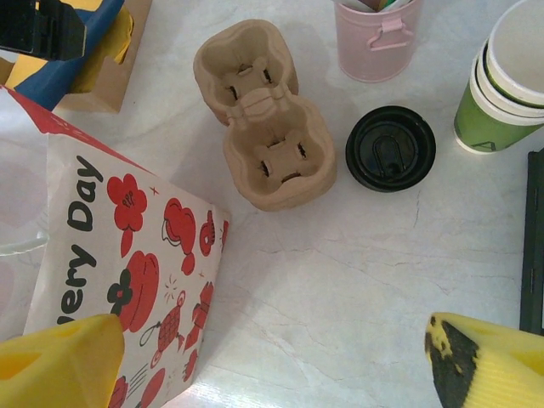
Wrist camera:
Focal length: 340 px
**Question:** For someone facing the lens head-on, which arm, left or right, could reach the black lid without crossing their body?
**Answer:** left

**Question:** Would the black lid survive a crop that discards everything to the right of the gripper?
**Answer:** no

